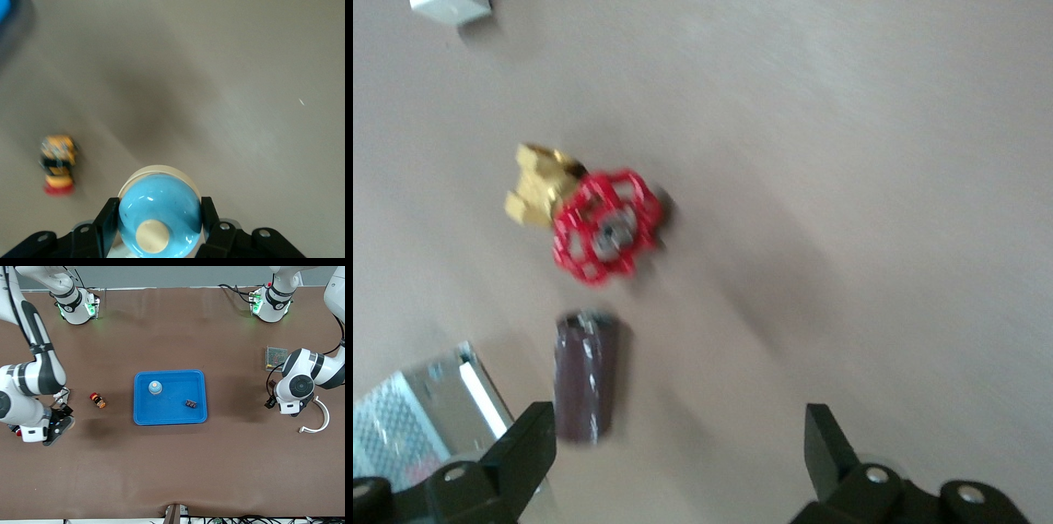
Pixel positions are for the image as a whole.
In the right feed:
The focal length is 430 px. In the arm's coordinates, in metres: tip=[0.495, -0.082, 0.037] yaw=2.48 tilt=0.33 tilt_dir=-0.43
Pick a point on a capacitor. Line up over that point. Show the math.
Capacitor: at (584, 377)
Spot straight below the gripper: (713, 379)
Offset right in the picture: about -0.059 m
Offset up in the picture: about 0.004 m
Picture right, in the arm's axes = (cos(yaw), sin(yaw)) = (cos(2.48), sin(2.48)) = (-0.789, 0.614)
Picture up, in the arm's axes = (-sin(yaw), cos(yaw)) = (-0.614, -0.789)
Move = offset right * picture right + offset up * picture up = -0.059 * (-0.789, 0.614) + 0.004 * (-0.614, -0.789) = (0.044, -0.039) m
Goal = tip + move = (0.495, -0.082) + (0.044, -0.039) = (0.539, -0.121) m
Distance to move = sqrt(0.044^2 + (-0.039)^2) = 0.059 m
Lined up before the move (within 0.02 m)? 0.059 >= 0.02, so no
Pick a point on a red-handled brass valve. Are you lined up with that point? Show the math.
Red-handled brass valve: at (603, 224)
Spot straight below the gripper: (713, 379)
Offset right in the picture: about -0.032 m
Offset up in the picture: about 0.078 m
Picture right, in the arm's axes = (cos(yaw), sin(yaw)) = (cos(2.48), sin(2.48)) = (-0.789, 0.614)
Picture up, in the arm's axes = (-sin(yaw), cos(yaw)) = (-0.614, -0.789)
Move = offset right * picture right + offset up * picture up = -0.032 * (-0.789, 0.614) + 0.078 * (-0.614, -0.789) = (-0.023, -0.081) m
Goal = tip + move = (0.495, -0.082) + (-0.023, -0.081) = (0.472, -0.163) m
Distance to move = sqrt((-0.023)^2 + (-0.081)^2) = 0.084 m
Lined up (within 0.02 m)? 0.084 >= 0.02, so no
